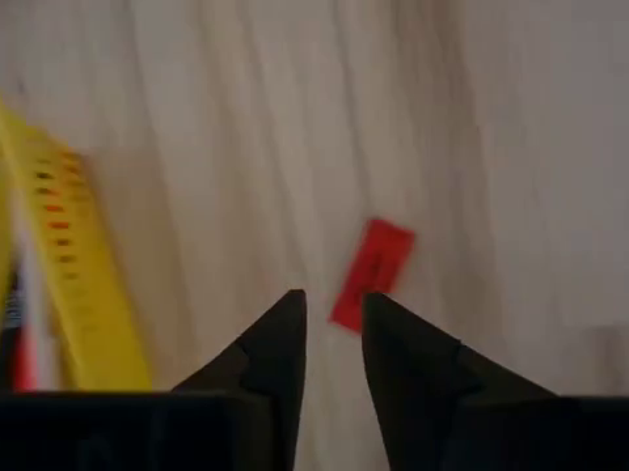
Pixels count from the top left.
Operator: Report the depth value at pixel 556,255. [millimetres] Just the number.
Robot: 181
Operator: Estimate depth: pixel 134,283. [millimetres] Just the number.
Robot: 203
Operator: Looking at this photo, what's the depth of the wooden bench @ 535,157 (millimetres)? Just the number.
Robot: 181
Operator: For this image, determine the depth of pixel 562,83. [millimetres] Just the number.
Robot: 180
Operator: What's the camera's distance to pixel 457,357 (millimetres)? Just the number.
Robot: 69
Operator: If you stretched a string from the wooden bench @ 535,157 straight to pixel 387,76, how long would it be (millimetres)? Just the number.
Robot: 72
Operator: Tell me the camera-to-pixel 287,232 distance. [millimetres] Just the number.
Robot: 194
